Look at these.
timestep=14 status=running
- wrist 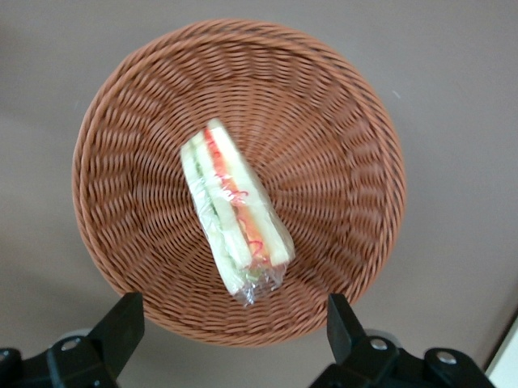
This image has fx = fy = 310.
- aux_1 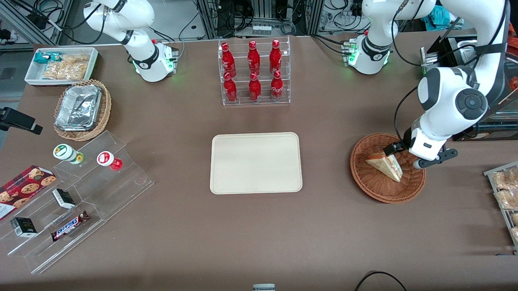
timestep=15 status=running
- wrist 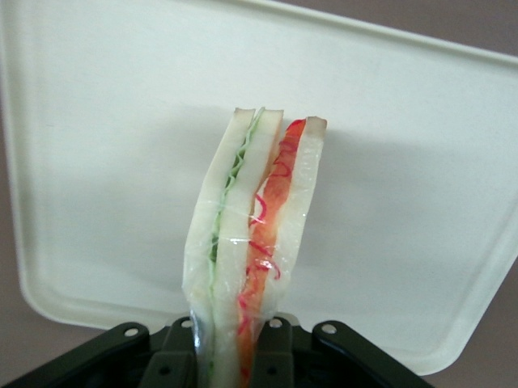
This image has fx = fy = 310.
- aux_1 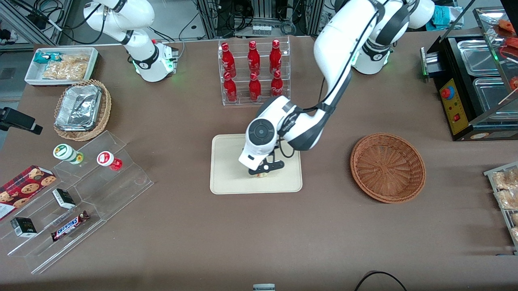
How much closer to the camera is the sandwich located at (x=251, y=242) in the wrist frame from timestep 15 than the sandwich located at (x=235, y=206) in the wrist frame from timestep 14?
123 millimeters

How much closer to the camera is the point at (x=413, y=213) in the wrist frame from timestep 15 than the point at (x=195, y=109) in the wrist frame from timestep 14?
60 millimeters

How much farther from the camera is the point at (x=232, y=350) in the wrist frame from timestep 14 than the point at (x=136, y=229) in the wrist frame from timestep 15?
121 millimeters

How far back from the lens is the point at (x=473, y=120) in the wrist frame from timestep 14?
about 311 millimeters

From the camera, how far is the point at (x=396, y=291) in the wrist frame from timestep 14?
about 351 millimeters

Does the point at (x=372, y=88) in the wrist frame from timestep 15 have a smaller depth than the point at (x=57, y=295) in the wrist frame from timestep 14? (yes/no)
yes

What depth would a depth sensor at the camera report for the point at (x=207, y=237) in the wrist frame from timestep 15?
about 117 millimeters

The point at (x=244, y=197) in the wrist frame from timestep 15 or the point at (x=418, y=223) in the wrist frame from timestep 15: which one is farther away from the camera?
the point at (x=418, y=223) in the wrist frame from timestep 15

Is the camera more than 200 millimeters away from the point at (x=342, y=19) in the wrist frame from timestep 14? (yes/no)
yes

